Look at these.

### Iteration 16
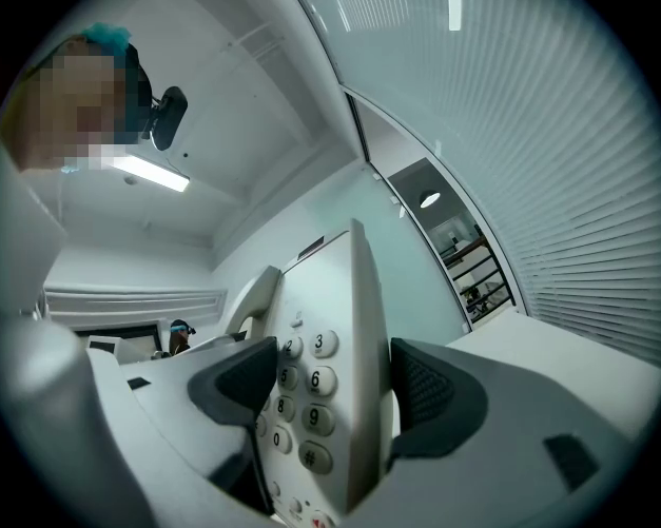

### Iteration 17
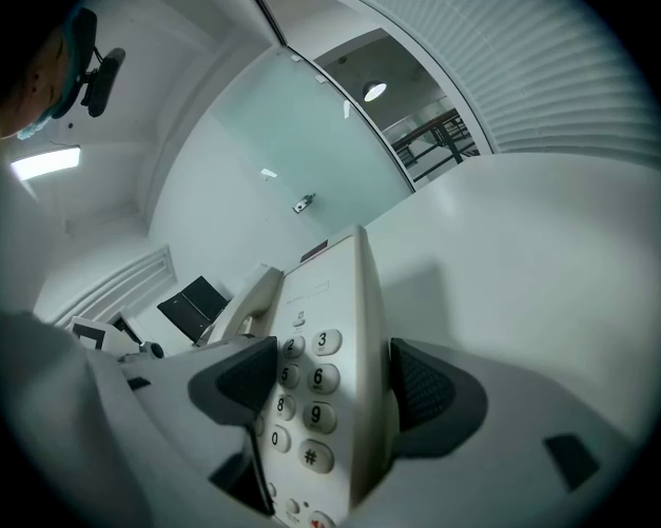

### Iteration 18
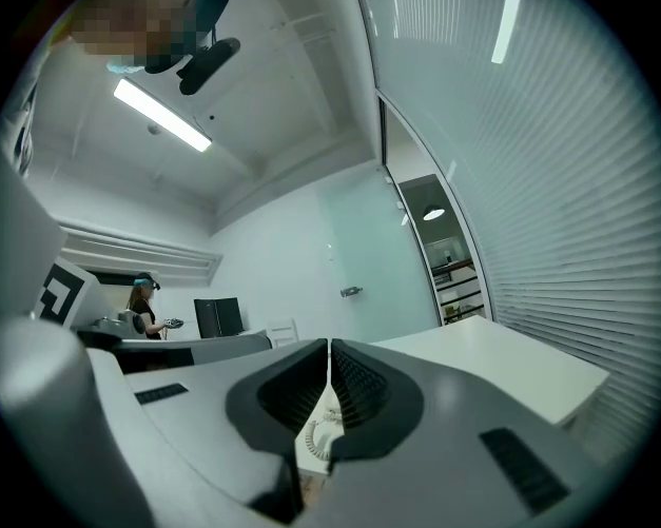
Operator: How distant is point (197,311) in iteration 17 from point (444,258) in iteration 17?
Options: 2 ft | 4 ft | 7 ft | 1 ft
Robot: 7 ft
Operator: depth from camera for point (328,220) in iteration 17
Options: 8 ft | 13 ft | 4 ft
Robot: 4 ft
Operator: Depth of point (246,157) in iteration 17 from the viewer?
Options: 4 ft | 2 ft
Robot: 4 ft
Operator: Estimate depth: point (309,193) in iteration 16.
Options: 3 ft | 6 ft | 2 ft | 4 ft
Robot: 6 ft
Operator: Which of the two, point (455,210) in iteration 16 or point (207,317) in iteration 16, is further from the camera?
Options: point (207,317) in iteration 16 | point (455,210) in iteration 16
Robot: point (455,210) in iteration 16
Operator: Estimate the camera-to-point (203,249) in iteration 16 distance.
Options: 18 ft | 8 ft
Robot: 8 ft
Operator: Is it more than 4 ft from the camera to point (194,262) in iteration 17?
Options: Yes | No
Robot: Yes
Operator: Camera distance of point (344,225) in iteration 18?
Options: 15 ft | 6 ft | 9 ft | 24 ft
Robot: 6 ft
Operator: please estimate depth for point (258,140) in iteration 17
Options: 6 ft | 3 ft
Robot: 3 ft
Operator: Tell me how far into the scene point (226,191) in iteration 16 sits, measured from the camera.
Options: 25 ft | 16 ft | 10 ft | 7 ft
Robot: 7 ft
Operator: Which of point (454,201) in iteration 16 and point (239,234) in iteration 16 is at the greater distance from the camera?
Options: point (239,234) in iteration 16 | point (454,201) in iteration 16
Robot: point (454,201) in iteration 16
